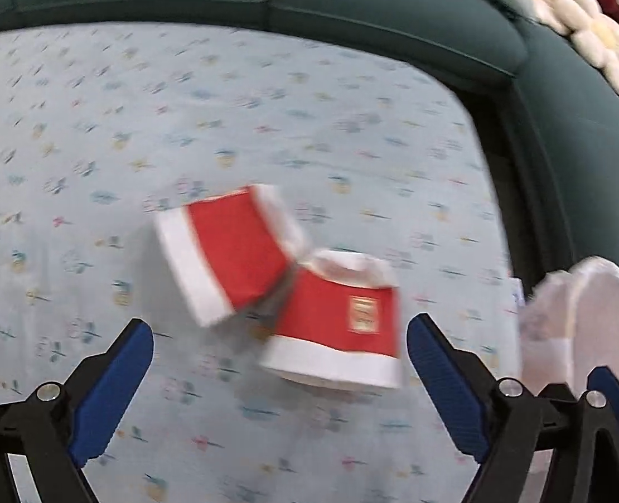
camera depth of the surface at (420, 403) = 225 mm
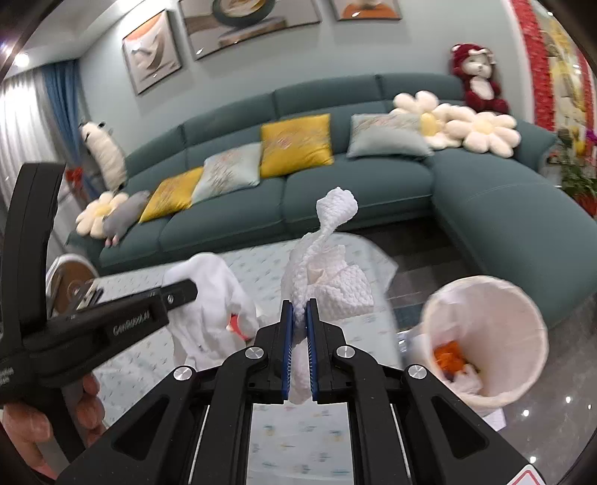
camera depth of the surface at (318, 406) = 275 mm
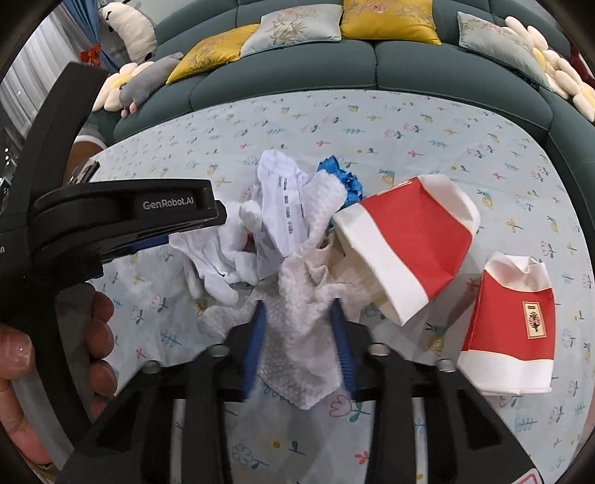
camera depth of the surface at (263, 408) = 120 mm
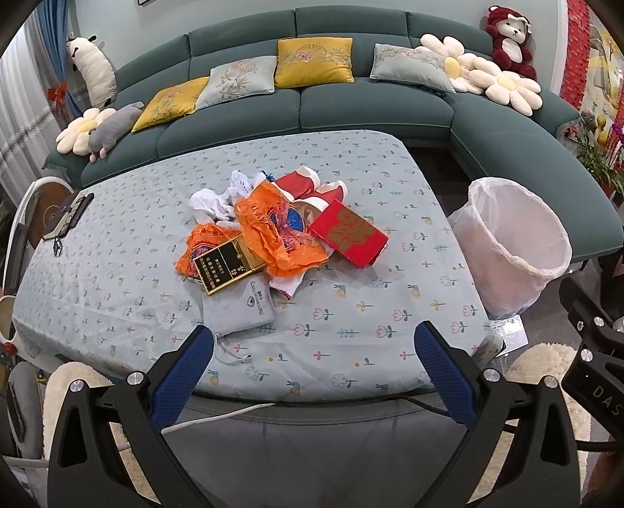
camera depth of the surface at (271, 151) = 544 mm
